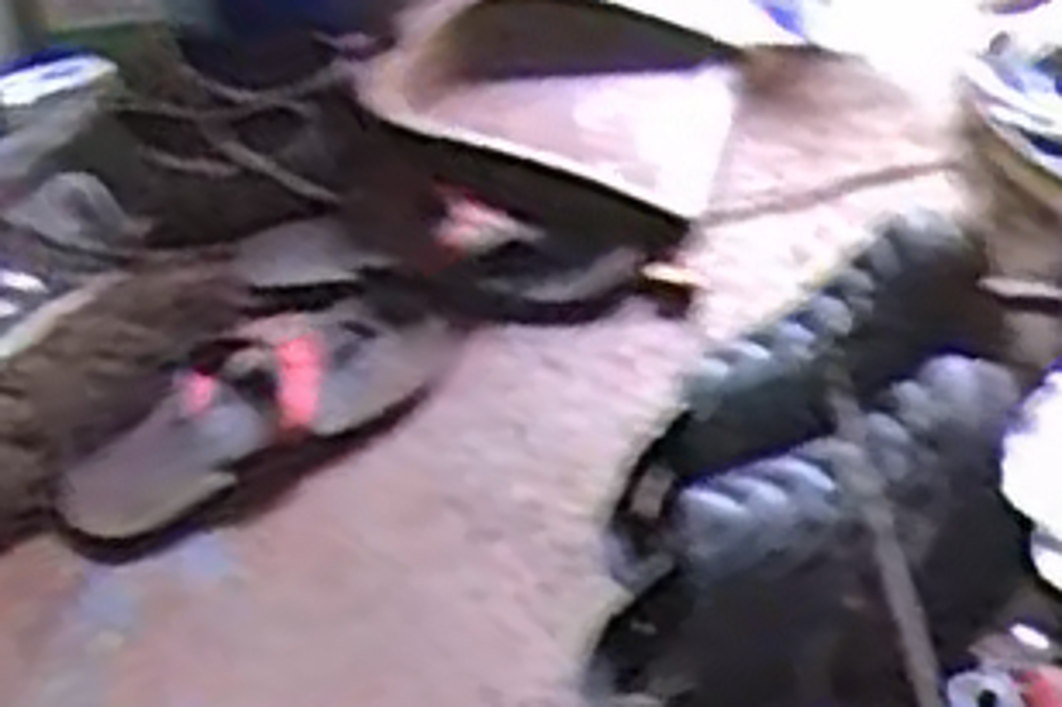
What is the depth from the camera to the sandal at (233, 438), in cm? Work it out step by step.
Opposite edges: (56, 519), (452, 321)
Real size across the line of sight ≈ 27.1 cm
Apparent size = √((452 - 56)² + (519 - 321)²) = 443 px
Focal length ≈ 2140 px
Depth = focal length × real size / apparent size = 2140 × 27.1 / 443 = 130.9 cm
